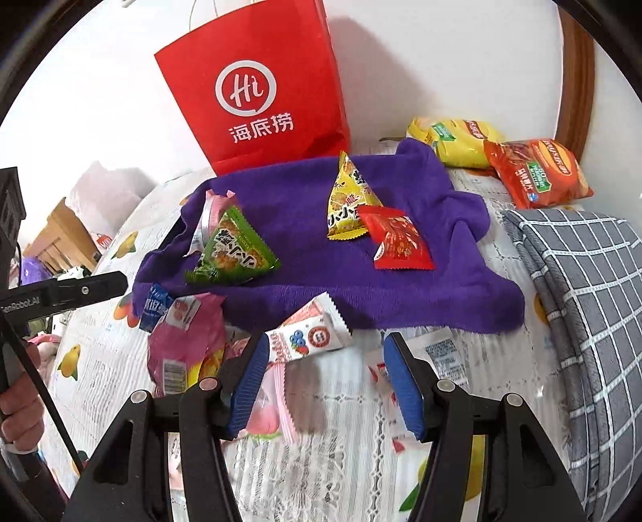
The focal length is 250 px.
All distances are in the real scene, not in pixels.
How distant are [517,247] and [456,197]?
0.081m

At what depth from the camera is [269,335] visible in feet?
0.507

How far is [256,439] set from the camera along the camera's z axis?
139mm

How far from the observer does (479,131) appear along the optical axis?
0.280 m

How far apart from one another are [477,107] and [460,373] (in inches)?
17.59

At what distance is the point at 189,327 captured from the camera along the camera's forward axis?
5.50 inches

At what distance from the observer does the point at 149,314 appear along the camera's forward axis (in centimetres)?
18.3

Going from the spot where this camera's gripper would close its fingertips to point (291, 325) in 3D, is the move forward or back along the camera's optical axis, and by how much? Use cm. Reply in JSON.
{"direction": "forward", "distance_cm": 2.4}

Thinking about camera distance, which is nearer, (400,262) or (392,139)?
(400,262)

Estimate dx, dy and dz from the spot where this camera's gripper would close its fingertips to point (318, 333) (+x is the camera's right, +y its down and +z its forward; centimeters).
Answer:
(-0.6, 0.0, 2.1)

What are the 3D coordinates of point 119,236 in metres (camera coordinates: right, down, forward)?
(-0.430, -0.077, 0.375)

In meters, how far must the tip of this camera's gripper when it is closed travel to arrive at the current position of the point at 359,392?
0.054

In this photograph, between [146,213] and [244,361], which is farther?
[146,213]

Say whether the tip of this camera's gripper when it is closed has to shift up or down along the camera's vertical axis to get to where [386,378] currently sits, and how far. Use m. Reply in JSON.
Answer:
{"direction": "down", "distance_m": 0.035}

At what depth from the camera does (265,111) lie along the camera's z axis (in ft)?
0.873

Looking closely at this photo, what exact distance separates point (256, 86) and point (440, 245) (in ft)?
0.931

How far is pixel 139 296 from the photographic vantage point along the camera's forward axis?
21.1 centimetres

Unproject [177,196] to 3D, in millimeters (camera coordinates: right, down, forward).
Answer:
(-294, -152, 408)

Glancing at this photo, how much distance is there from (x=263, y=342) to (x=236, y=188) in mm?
282

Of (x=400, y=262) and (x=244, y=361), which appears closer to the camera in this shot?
(x=244, y=361)

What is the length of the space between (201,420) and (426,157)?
310mm

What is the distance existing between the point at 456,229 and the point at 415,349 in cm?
10.6

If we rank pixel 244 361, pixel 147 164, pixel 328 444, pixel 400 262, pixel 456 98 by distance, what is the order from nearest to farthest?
pixel 244 361 < pixel 328 444 < pixel 400 262 < pixel 456 98 < pixel 147 164

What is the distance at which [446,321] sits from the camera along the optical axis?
0.160m

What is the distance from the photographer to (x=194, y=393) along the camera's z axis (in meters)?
0.066

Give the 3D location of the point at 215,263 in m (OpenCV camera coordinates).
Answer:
(-0.091, -0.009, 0.188)

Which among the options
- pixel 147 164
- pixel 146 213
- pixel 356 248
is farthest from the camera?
pixel 147 164
